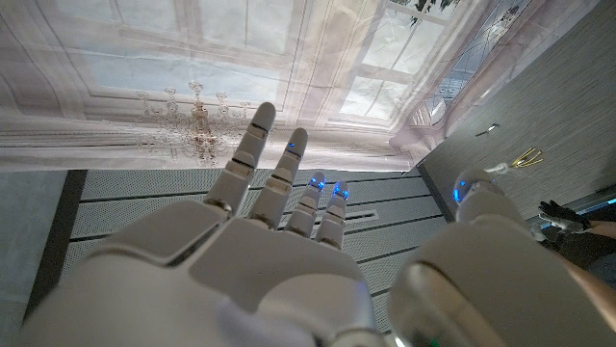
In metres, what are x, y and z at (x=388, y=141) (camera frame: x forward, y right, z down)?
(0.782, 0.279, -0.134)

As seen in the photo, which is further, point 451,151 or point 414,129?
point 451,151

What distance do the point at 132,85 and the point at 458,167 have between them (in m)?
2.225

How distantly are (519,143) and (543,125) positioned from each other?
15.1 centimetres

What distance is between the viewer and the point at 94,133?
1.599ft

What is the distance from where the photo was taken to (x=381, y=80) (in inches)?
21.96

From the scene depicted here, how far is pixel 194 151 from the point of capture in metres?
0.607

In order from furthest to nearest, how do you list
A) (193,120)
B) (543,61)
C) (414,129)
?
(543,61)
(414,129)
(193,120)

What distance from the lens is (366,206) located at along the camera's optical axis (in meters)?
1.742

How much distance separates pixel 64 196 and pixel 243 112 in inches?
46.35

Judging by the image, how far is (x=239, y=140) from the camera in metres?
0.594

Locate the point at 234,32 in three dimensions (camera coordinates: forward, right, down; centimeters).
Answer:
(39.6, -14.4, -25.4)

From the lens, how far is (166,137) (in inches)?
21.43

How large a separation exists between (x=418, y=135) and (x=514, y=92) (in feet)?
4.437

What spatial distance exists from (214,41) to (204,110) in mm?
160

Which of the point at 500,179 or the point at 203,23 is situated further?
the point at 500,179

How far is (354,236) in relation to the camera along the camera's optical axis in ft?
5.197

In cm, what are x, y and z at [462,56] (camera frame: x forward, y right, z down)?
(56.4, 39.7, -30.3)

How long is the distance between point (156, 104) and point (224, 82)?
0.522ft

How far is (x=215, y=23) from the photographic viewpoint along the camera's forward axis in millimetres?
379

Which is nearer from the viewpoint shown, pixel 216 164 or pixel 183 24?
pixel 183 24

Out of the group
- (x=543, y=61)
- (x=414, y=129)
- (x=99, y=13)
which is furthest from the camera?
(x=543, y=61)

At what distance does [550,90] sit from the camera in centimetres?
136.8
